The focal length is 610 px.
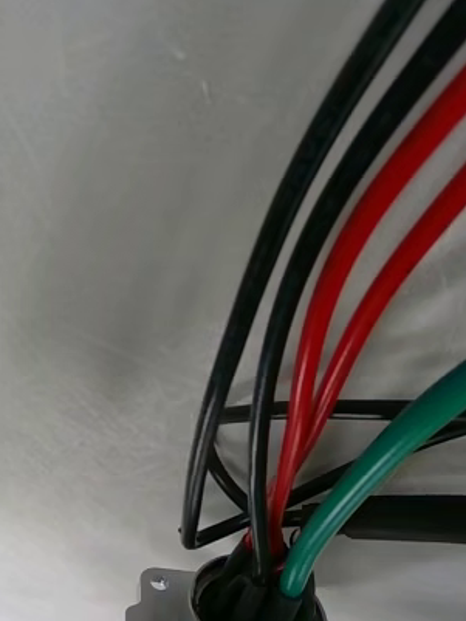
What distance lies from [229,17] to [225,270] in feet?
0.085

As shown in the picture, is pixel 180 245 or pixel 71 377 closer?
pixel 180 245

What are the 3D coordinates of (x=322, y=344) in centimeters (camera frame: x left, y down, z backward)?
(-1.0, 0.4, -6.7)

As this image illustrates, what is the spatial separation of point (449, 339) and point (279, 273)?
19 mm

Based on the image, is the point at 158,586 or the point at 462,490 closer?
the point at 462,490

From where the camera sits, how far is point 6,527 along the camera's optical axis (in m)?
0.140

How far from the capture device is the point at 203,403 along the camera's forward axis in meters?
0.077

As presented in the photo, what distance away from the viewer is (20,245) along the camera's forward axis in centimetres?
7.9

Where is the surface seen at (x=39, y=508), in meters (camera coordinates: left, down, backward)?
(0.042, 0.043, -0.127)

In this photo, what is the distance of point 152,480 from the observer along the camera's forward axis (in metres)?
0.102

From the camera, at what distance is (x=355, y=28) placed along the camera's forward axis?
51 millimetres

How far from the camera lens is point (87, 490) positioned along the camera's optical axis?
11.3cm

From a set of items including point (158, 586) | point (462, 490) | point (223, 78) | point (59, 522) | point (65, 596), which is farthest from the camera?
point (65, 596)

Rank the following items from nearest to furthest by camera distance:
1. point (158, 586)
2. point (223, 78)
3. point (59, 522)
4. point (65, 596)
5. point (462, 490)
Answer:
1. point (223, 78)
2. point (462, 490)
3. point (158, 586)
4. point (59, 522)
5. point (65, 596)

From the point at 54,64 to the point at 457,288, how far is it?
1.80 inches

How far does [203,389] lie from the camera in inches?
3.28

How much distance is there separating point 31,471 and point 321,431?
2.53 inches

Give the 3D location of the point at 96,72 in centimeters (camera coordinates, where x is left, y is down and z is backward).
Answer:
(1.3, -2.3, -6.1)

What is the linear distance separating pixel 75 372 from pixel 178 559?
53 millimetres

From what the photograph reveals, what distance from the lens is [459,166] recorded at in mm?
56

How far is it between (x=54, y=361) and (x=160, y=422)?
0.018 metres

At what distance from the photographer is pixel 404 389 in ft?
0.237

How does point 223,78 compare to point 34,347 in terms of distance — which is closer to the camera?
point 223,78
